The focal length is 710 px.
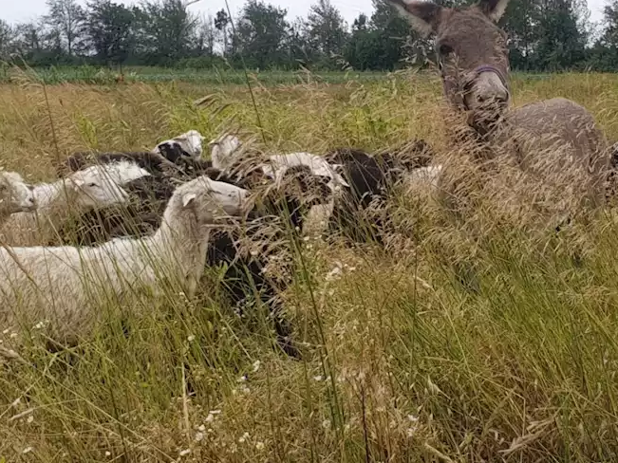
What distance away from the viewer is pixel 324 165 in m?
4.67

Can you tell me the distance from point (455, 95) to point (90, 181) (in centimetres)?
295

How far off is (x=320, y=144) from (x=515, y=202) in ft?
8.37

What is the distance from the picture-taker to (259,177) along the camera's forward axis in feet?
11.3

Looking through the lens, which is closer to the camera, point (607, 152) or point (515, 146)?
point (607, 152)

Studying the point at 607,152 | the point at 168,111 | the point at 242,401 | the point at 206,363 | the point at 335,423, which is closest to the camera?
the point at 335,423

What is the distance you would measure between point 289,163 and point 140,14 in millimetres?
3133

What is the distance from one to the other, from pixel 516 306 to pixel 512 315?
4cm

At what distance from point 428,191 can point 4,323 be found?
2.43 metres

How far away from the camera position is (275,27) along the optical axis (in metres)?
4.53

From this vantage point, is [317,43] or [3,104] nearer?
[317,43]

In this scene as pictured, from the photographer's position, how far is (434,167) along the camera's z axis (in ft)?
16.5

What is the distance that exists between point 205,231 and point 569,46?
23.6 ft

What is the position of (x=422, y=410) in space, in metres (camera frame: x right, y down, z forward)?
(0.41, 0.65, 2.58)

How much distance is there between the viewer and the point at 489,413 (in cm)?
261

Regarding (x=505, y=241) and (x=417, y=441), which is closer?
(x=417, y=441)

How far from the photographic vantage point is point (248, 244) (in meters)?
3.09

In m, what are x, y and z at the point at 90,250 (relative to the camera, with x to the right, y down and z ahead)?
(-1.30, 0.12, 4.19)

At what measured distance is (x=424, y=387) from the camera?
272cm

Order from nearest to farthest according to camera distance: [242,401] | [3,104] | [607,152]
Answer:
[242,401]
[607,152]
[3,104]

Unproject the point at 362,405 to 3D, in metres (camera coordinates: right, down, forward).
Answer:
(0.13, 0.42, 1.70)

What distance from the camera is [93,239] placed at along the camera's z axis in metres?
5.30

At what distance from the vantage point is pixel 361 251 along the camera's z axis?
3896 mm
